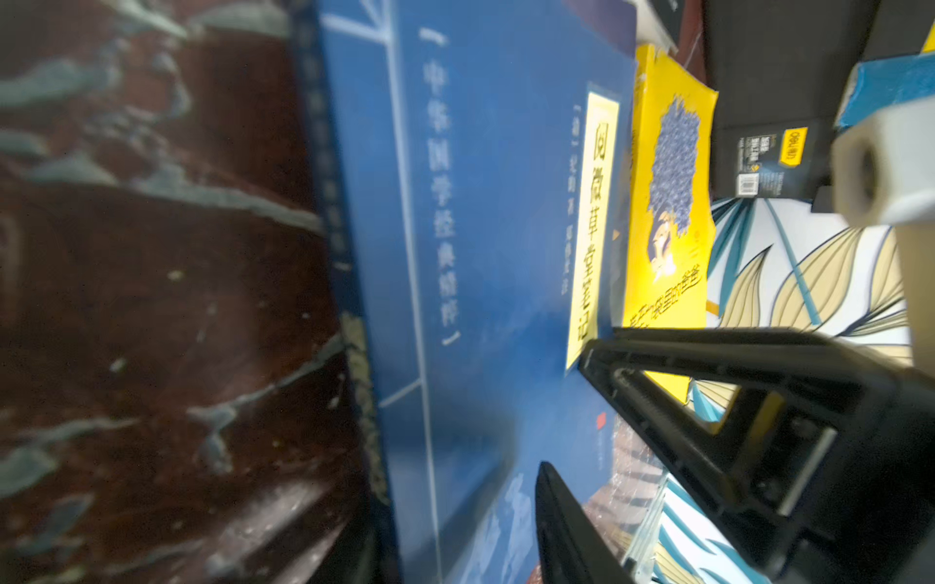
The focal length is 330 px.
Moving straight along its axis, the tool tip reaches the level of the navy cover at (481, 202) after 9 millimetres.
Measured in the wrist cam image, the navy cover at (481, 202)'s vertical distance from the end effector's aim line is 72 millimetres up.
The left-right offset of the navy cover at (481, 202) with respect to the end effector is 3 millimetres right.
